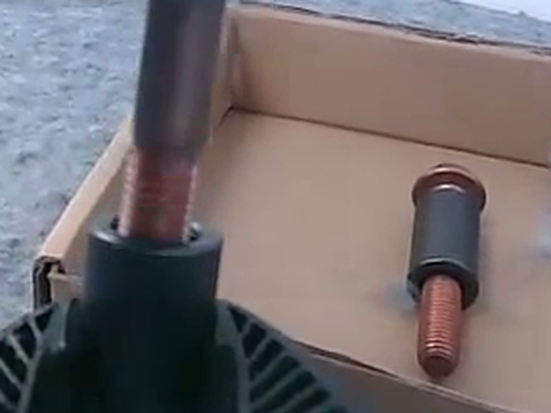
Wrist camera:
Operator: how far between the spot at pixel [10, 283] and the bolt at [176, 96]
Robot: approx. 0.139 meters
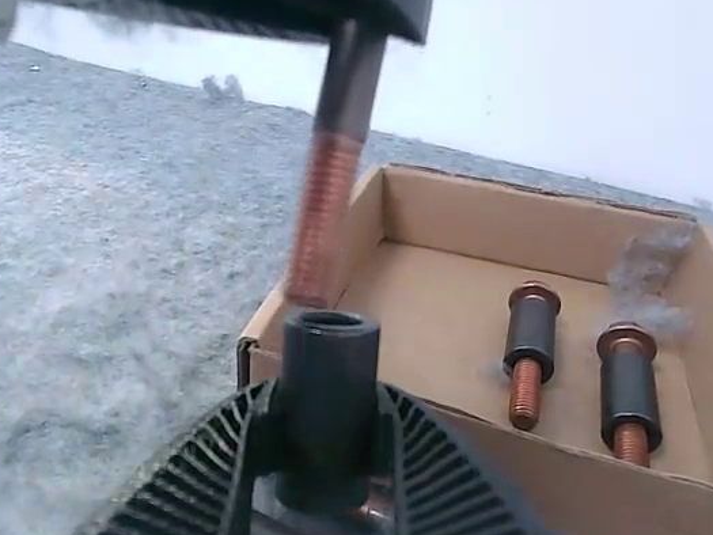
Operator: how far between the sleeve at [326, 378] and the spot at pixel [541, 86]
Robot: approx. 0.358 meters
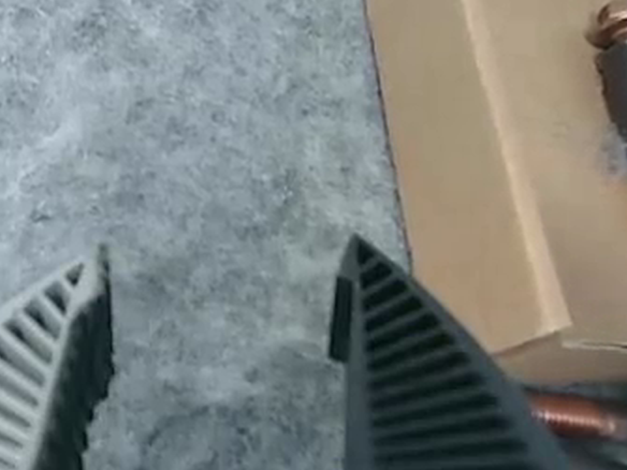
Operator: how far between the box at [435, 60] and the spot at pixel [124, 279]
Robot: approx. 0.091 meters
